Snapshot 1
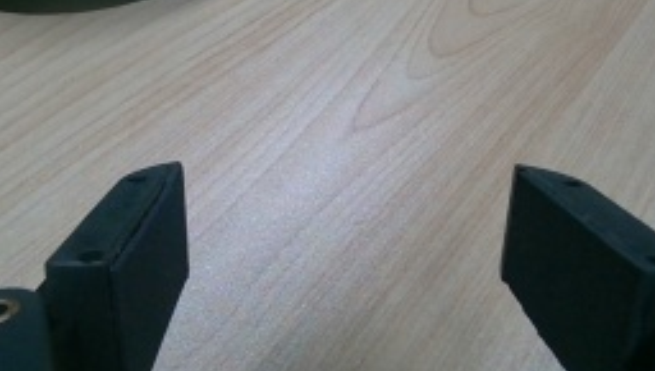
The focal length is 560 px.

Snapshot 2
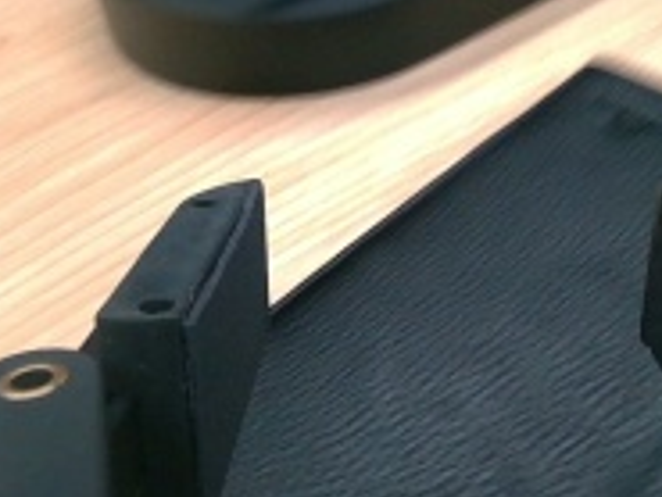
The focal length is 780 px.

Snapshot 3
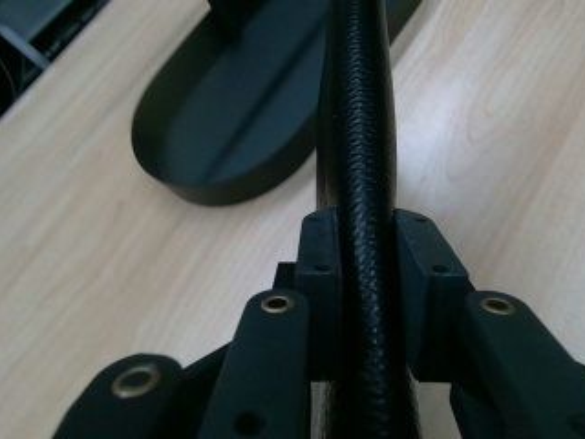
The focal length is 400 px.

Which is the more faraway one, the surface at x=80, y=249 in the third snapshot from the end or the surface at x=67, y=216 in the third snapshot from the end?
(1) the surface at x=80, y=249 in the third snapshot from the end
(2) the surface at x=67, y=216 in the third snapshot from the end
2
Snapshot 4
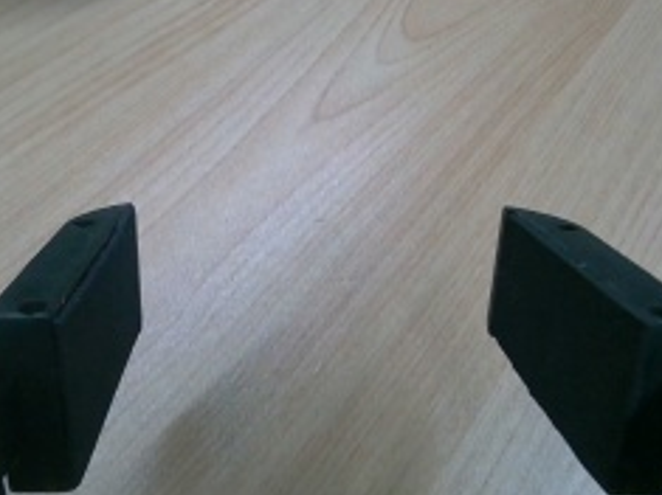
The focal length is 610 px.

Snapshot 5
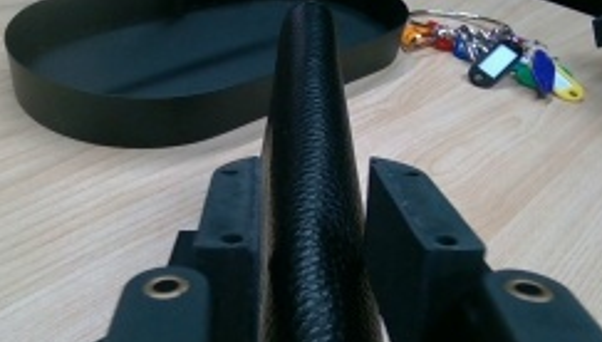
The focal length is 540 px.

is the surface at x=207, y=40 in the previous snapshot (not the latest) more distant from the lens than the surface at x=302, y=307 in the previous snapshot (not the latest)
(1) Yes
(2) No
1
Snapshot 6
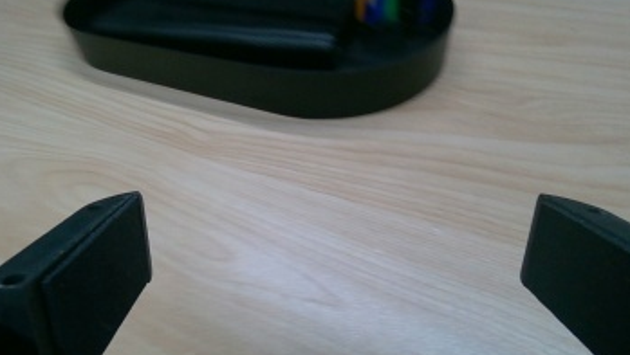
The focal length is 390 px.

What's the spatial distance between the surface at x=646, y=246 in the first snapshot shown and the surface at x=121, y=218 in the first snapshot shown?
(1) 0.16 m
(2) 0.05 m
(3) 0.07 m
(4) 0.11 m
3
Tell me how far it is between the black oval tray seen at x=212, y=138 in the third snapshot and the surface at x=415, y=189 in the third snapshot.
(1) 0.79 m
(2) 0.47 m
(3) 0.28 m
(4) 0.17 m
4
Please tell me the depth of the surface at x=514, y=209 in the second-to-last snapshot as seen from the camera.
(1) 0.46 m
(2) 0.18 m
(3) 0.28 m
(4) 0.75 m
3
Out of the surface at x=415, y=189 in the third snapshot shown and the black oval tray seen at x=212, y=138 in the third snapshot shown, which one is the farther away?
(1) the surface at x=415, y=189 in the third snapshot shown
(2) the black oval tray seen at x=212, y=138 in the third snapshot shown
2
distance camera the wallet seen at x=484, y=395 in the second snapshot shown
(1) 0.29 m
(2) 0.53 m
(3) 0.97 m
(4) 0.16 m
4
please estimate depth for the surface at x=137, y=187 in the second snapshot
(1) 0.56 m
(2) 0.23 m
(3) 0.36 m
2
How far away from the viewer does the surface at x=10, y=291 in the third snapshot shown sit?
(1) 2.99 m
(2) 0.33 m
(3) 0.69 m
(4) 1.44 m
2
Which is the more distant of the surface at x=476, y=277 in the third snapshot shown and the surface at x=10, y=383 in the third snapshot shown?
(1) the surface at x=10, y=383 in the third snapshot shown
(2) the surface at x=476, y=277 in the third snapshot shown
1
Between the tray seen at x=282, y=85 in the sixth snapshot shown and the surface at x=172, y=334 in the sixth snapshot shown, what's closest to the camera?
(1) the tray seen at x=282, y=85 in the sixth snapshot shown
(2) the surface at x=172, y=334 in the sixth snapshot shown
2
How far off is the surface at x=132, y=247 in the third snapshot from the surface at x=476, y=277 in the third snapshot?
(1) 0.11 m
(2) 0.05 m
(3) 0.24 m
3
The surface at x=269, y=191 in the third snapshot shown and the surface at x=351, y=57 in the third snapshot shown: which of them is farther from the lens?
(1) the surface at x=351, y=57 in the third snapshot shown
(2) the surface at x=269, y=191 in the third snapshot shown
2
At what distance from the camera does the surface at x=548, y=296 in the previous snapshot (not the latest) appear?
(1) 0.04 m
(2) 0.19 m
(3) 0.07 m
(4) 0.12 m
3
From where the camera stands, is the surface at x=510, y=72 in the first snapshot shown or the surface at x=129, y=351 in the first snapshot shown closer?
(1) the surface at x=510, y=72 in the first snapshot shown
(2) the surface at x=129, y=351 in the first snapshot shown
2
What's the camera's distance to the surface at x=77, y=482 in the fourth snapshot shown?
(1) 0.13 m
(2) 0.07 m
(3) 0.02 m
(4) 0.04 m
2
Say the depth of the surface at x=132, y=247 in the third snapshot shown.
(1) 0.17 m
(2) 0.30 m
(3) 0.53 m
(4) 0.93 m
2
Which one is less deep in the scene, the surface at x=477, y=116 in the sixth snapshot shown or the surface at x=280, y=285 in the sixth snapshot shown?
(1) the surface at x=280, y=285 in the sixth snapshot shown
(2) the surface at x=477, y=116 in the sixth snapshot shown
1
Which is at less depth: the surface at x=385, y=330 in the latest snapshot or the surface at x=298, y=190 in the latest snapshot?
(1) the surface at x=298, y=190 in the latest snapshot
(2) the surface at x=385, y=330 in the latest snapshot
2
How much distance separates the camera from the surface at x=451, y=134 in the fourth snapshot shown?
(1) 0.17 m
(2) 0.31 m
1
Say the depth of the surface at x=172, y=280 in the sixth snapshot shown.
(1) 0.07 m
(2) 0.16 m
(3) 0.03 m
2
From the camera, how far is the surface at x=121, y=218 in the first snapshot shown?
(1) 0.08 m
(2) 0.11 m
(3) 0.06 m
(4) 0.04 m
1
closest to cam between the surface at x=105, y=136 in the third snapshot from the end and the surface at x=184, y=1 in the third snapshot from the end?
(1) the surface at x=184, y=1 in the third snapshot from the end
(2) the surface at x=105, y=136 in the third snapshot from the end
2
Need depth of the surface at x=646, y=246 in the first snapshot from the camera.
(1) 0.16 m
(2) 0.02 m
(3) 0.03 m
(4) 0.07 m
4
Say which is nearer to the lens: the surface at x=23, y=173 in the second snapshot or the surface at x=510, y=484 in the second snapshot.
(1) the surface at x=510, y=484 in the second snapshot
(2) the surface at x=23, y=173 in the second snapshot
1
